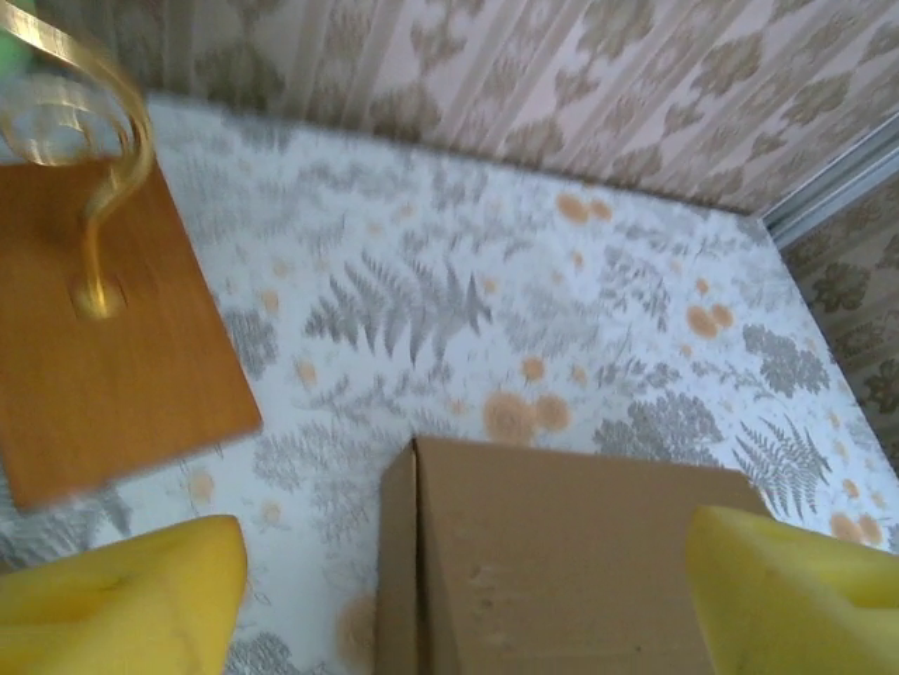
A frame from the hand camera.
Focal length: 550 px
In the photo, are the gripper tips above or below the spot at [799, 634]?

above

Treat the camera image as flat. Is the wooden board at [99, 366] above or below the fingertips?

above

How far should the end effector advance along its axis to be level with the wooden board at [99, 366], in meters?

around 0.190 m

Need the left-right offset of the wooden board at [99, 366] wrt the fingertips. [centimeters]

left: 19.7 cm

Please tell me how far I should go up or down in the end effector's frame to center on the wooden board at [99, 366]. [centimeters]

down: 7.1 cm

